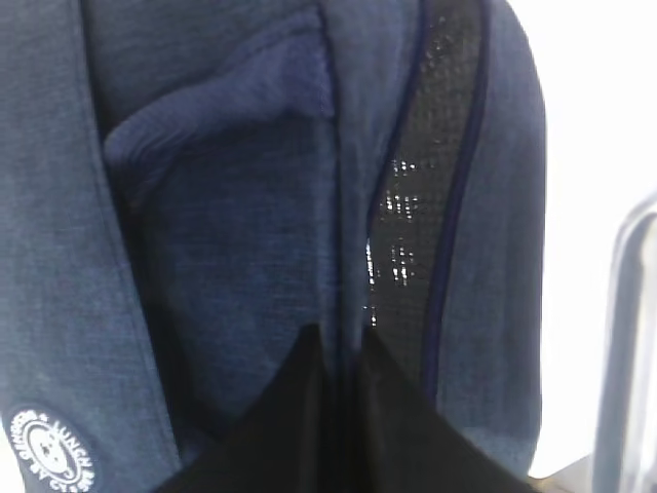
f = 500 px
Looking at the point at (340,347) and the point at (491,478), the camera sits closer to the point at (491,478).
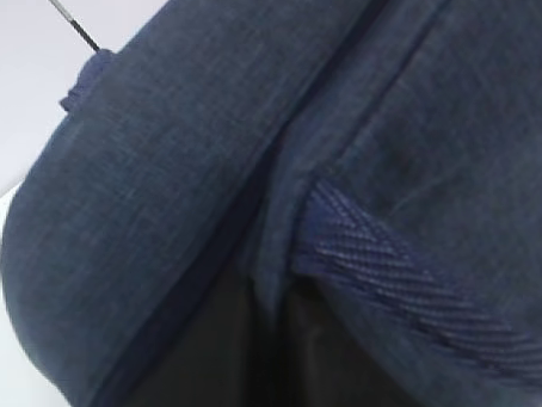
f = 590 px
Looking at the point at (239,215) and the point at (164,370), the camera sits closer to the point at (164,370).
